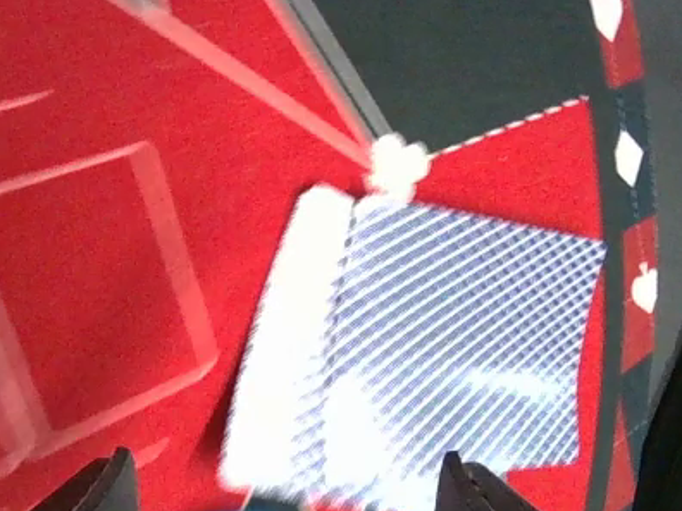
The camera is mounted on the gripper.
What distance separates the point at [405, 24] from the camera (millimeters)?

Roughly 154 mm

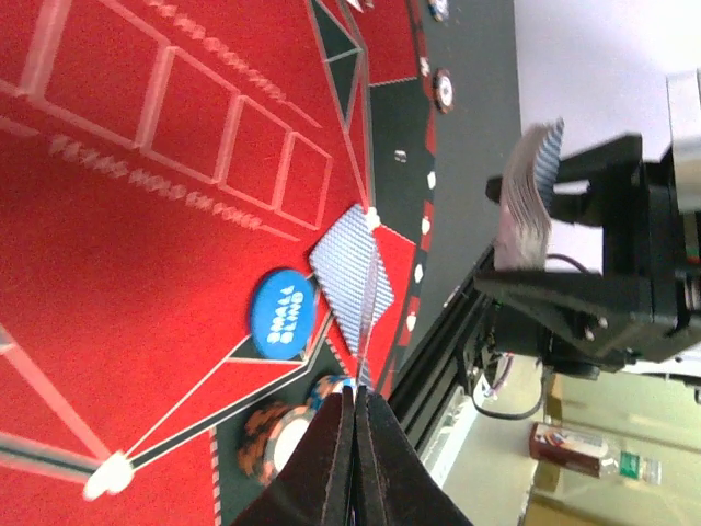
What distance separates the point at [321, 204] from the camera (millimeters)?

Roughly 254 mm

